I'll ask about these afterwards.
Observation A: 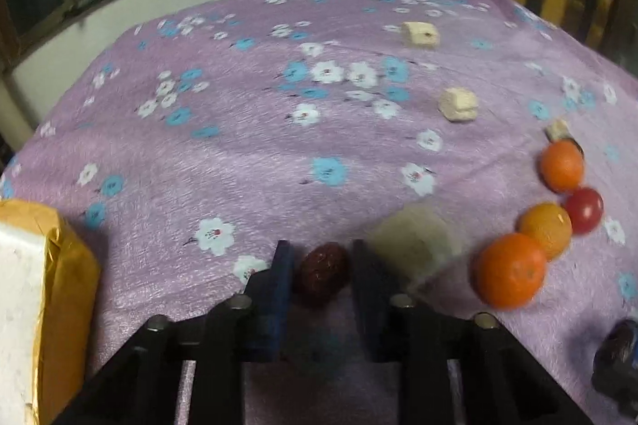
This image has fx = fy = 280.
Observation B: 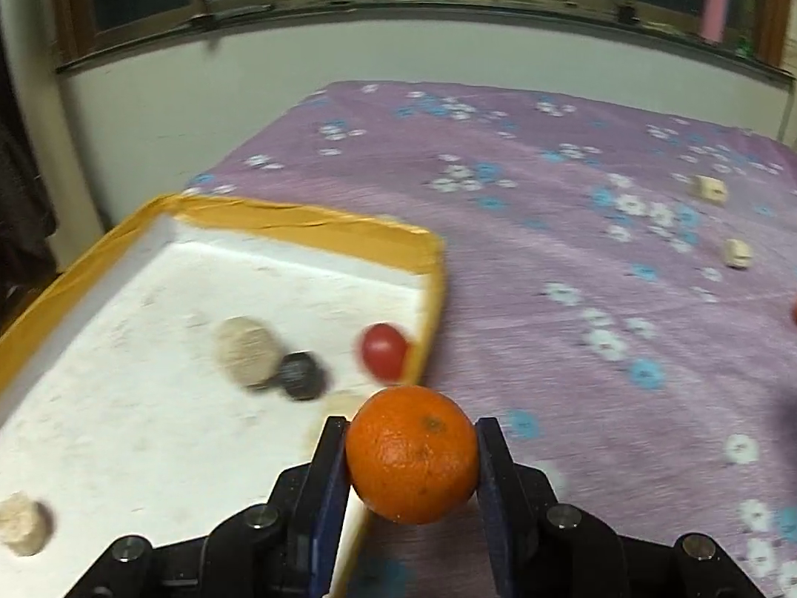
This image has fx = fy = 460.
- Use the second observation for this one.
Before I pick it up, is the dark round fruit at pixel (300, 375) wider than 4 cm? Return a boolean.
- false
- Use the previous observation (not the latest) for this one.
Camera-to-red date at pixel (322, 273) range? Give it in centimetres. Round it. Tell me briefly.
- Estimated at 11 cm.
